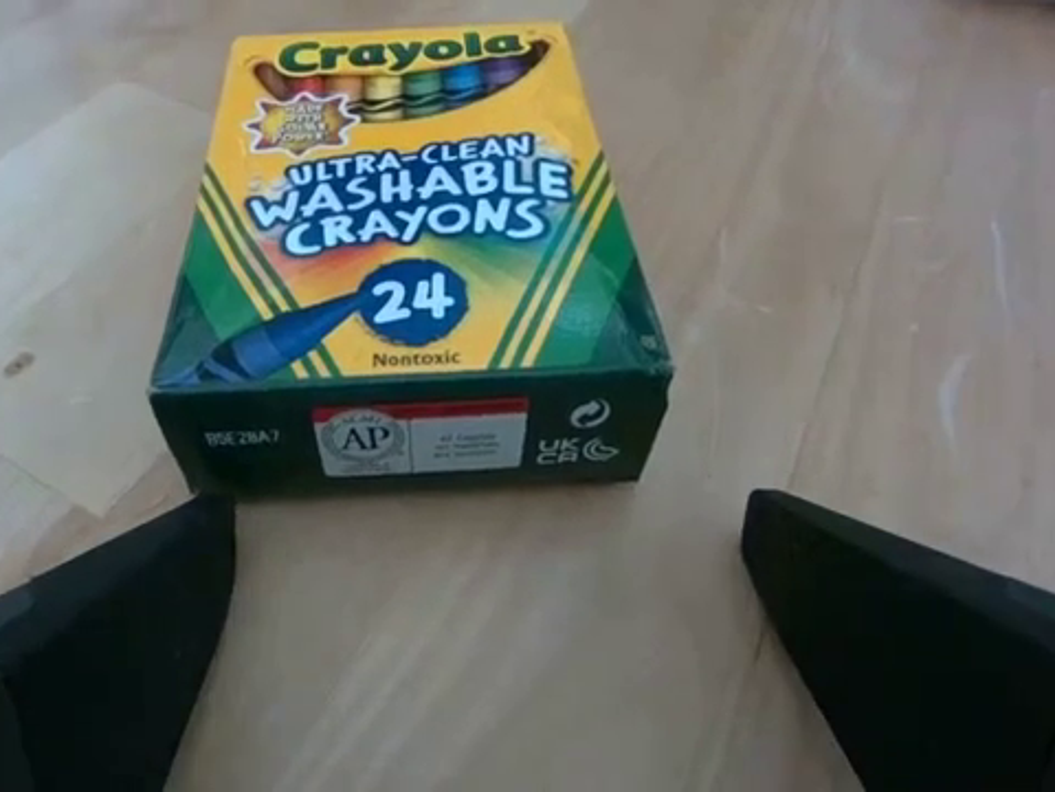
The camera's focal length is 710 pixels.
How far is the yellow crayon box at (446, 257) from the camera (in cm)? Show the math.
Real span: about 6.9 cm
Endpoints: (180, 267), (633, 250)
Span in pixels = sqrt((633 - 180)^2 + (267 - 250)^2) = 453 px
Distance = focal length * real span / span in pixels = 710 * 6.9 / 453 = 10.8 cm
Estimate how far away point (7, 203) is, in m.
0.155
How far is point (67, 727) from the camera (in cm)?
6.6
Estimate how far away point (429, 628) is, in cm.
10.2
